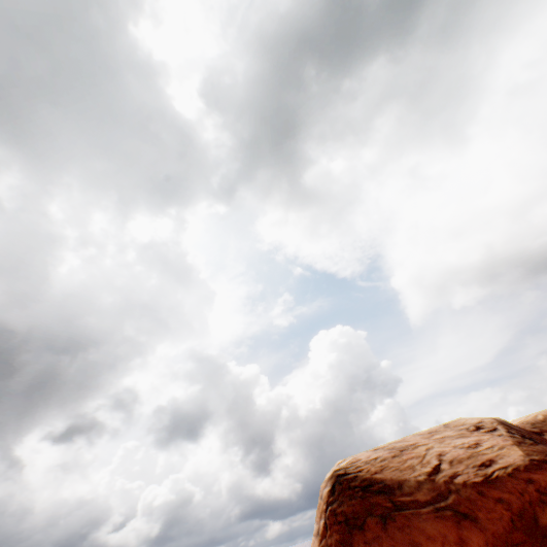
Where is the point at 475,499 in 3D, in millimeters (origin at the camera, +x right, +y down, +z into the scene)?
(6658, 7541, 10452)

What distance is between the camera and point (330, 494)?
12589 mm

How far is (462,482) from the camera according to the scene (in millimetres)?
11093

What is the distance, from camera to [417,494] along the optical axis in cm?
1120

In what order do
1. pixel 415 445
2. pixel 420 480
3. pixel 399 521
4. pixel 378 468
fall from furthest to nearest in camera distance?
pixel 415 445 → pixel 378 468 → pixel 420 480 → pixel 399 521

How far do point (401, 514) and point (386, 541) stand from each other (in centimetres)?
95

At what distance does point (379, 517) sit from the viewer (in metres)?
11.0

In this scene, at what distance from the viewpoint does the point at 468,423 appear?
16.2m

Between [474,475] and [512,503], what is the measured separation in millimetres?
1313

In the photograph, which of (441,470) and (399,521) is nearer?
(399,521)

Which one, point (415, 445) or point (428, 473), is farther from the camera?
point (415, 445)

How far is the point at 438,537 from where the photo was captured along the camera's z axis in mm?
9854

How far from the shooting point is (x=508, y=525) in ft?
32.2

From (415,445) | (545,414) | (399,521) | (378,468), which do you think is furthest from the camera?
(545,414)

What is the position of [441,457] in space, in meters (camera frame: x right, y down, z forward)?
(6.69, 7.47, 12.72)

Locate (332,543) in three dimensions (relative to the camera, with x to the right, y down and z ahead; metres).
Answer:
(2.17, 10.06, 11.65)

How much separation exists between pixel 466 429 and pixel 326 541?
8.42 metres

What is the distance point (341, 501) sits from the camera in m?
12.2

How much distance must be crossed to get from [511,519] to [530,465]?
2107 millimetres

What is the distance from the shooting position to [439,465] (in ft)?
40.5

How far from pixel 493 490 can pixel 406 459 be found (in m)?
3.27

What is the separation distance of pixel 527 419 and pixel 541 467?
1022 centimetres

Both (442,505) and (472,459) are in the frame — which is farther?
(472,459)
